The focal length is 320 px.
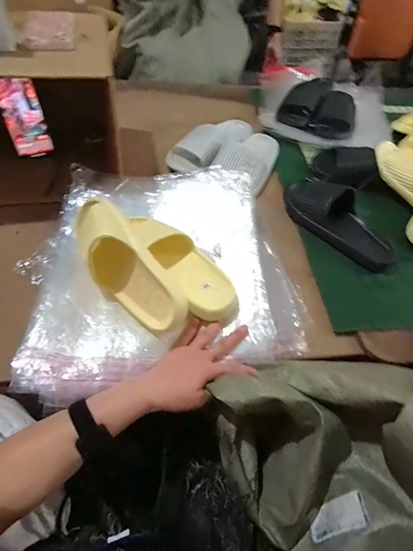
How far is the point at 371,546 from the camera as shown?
0.348 m

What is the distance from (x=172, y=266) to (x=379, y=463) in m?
0.399

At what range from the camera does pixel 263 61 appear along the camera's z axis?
1684 millimetres

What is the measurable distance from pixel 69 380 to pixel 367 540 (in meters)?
0.394

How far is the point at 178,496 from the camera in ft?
1.493

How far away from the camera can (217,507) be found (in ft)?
1.499

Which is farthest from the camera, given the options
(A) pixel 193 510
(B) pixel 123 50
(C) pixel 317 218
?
(B) pixel 123 50

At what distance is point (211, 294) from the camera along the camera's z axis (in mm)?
503

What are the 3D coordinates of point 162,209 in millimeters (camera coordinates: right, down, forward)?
(-85, -127, 618)

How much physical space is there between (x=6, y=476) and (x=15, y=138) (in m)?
0.654

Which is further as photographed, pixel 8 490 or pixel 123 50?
pixel 123 50

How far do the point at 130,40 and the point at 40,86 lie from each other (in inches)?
21.98

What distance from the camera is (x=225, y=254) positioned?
1.858 feet

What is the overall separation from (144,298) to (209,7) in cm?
124.1

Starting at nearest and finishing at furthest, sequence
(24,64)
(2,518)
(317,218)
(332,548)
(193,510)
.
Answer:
(2,518) → (332,548) → (193,510) → (24,64) → (317,218)

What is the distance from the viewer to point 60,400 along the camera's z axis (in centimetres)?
42.5

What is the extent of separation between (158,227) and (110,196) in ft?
0.390

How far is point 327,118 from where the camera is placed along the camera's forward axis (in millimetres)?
881

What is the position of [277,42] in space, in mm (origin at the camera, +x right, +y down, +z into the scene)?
(360, -1179, 1628)

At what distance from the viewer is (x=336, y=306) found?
1.841 feet

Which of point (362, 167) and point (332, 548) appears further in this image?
point (362, 167)

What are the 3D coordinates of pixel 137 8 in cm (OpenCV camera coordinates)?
(-21.8, -83.8, 100.8)

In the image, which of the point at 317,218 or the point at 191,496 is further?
the point at 317,218
